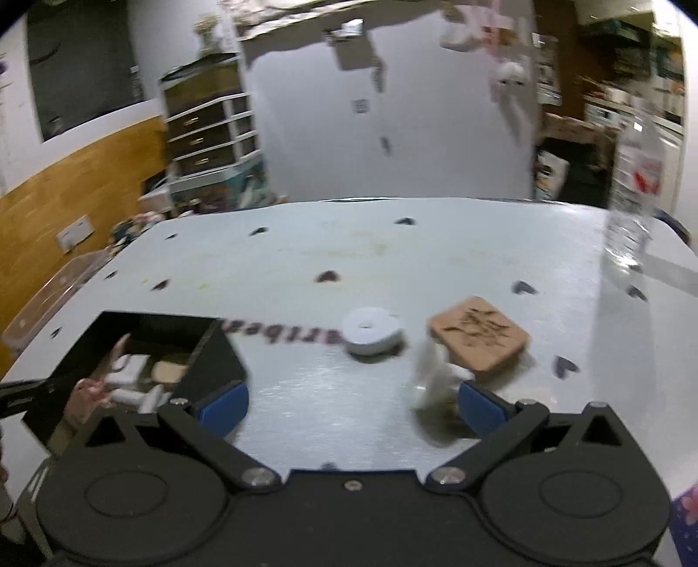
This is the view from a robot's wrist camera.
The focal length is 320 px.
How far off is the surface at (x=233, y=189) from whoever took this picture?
112.5 centimeters

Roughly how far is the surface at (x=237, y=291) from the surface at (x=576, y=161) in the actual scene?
115.4 centimeters

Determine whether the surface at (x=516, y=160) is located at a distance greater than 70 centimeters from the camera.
yes

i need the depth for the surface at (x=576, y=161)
87.5 centimeters

